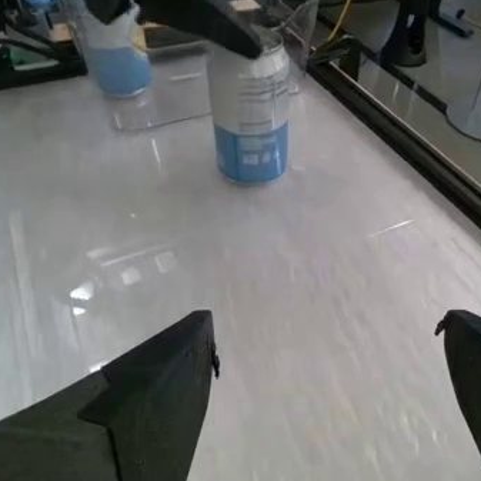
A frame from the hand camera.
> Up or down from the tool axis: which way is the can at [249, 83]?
up
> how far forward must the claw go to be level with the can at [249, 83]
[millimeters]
279
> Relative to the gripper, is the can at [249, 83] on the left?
Yes.
